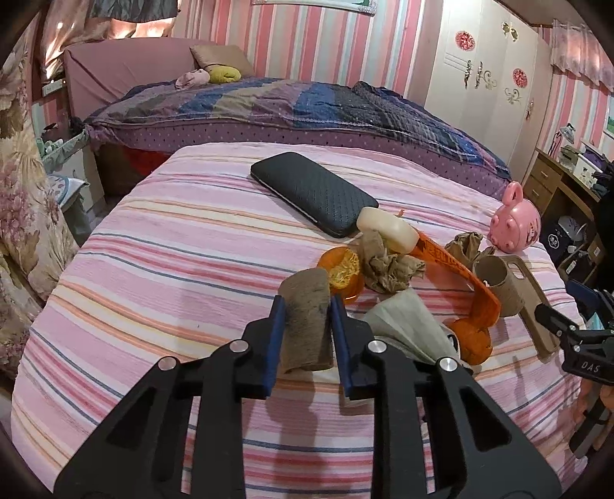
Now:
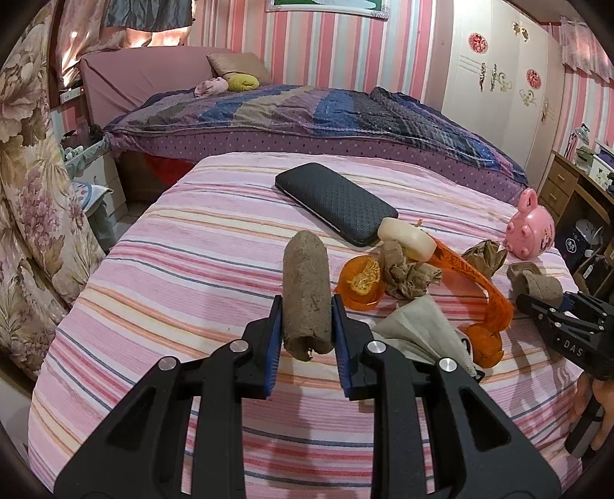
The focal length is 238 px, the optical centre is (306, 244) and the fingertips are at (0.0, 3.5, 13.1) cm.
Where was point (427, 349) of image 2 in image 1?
[411, 347]
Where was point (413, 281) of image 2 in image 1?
[395, 274]
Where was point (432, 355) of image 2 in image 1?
[417, 352]
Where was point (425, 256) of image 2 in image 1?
[407, 248]
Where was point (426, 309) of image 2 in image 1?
[409, 304]
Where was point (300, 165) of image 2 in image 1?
[277, 154]
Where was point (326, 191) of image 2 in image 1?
[303, 181]
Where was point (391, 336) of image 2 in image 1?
[376, 333]
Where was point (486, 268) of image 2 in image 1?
[468, 261]
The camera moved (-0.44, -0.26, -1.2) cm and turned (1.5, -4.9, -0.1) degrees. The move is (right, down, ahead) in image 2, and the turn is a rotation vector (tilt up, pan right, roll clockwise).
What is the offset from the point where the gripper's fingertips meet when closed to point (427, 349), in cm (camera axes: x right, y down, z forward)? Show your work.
Same point in image 1: (411, 347)
Lens distortion: too large to triangulate
Depth by eye ≈ 13.6 cm
Right of the camera ≈ 8.3 cm
Down from the camera ≈ 7.2 cm
From the fingertips = (right, down, depth) − fingertips = (8.3, 7.2, 13.6) − (0.0, 3.5, 13.1) = (8.3, 3.7, 0.5) cm
Would closing now pinch that exact spot? no
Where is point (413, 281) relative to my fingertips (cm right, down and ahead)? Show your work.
Same point in image 1: (395, 274)
Lens distortion: small
With the camera's turn undone = (395, 274) rotated by (-1.5, 4.9, 0.1) degrees = (419, 282)
Shift in x = 419 − 413 = 6 px, too small to triangulate
Depth by eye ≈ 18.5 cm
Right of the camera ≈ 9.0 cm
Down from the camera ≈ 3.2 cm
From the fingertips = (right, down, depth) − fingertips = (9.0, 3.2, 18.5) − (0.0, 3.5, 13.1) = (9.0, -0.3, 5.4) cm
Would closing now pinch that exact spot? no
